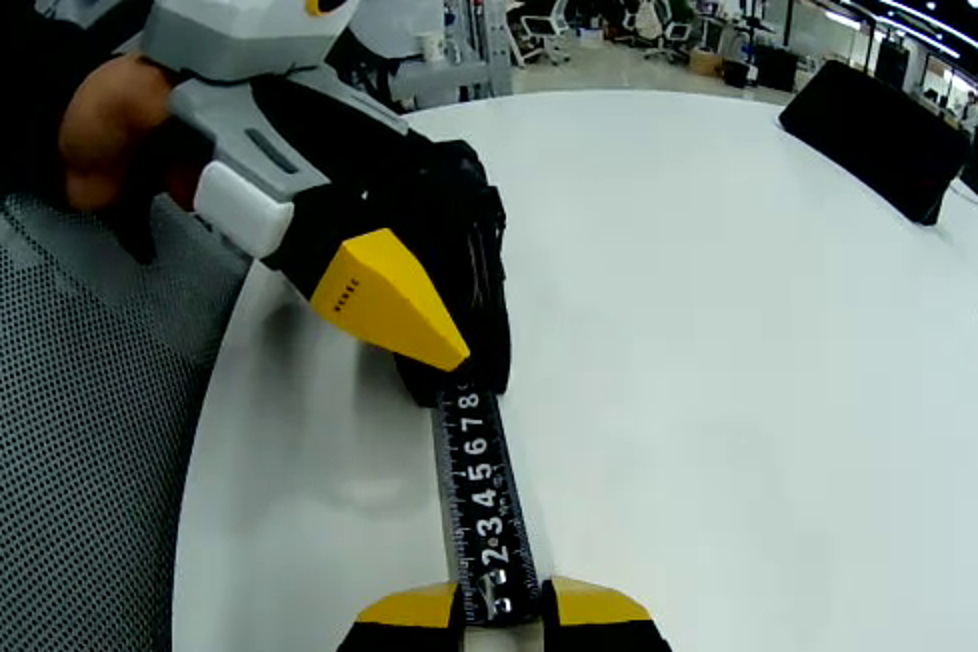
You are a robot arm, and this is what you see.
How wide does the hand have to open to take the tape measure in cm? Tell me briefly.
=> It measures about 2.4 centimeters.
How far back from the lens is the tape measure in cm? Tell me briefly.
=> Estimated at 12.4 centimeters.
